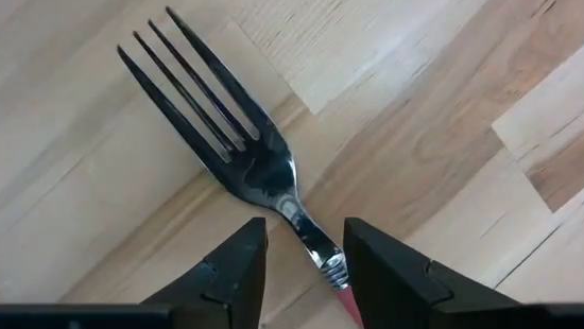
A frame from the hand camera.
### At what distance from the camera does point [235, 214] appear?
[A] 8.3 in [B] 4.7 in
[B] 4.7 in

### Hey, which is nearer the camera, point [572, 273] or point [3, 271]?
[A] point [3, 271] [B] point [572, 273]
[A] point [3, 271]

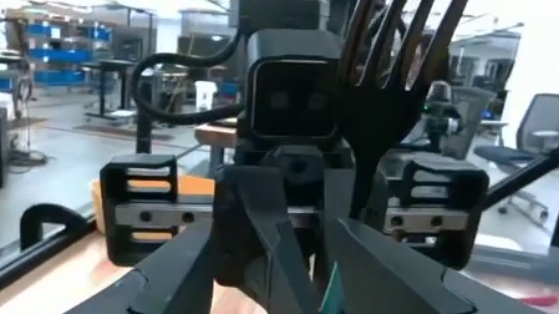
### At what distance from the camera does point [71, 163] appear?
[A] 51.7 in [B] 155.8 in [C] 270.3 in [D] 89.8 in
[B] 155.8 in

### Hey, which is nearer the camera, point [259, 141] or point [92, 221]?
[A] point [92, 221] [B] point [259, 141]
[B] point [259, 141]

